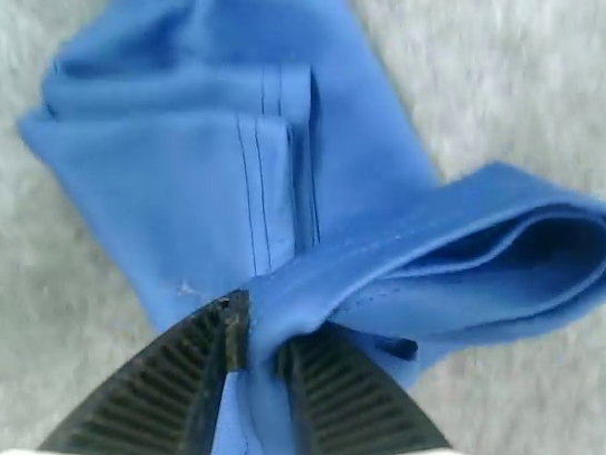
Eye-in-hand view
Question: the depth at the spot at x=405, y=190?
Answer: 19.1cm

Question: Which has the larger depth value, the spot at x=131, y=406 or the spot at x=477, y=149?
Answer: The spot at x=477, y=149

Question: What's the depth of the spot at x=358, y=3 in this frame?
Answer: 19.1cm

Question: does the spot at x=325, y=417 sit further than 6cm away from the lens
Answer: Yes

